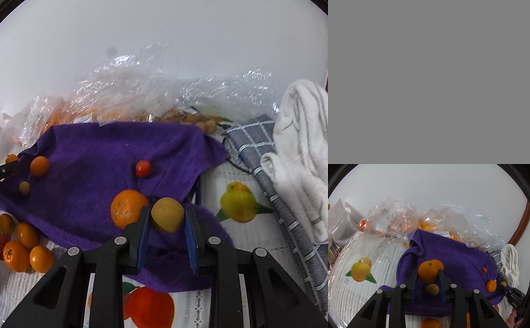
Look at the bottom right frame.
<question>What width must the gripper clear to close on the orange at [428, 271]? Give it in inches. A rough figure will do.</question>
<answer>I'd put it at 1 inch.</answer>
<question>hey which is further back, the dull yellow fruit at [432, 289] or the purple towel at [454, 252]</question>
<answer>The purple towel, it's more distant.</answer>
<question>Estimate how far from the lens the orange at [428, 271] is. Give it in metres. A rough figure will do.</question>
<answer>About 0.11 metres from the camera.</answer>
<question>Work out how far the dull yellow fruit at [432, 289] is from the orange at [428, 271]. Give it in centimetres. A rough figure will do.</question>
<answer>The distance is about 5 centimetres.</answer>
